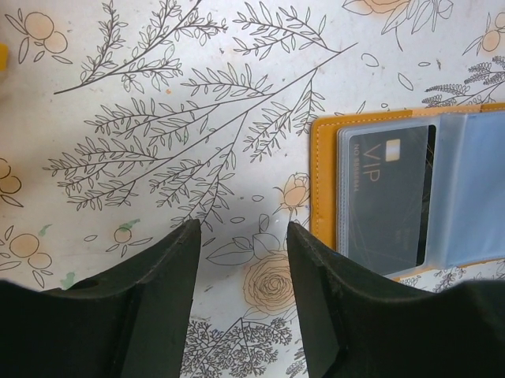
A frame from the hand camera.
If the camera pans steadily, which direction, right or left, makes the black credit card at 391,161 drop out of view soonest?
left
If the black credit card at 391,161 is the target, is a leftward correction in the camera view the wrong move?
yes
Looking at a transparency of this image from the side where it reads correctly, is the fern-printed table cover at 153,116 to the left or right?
left
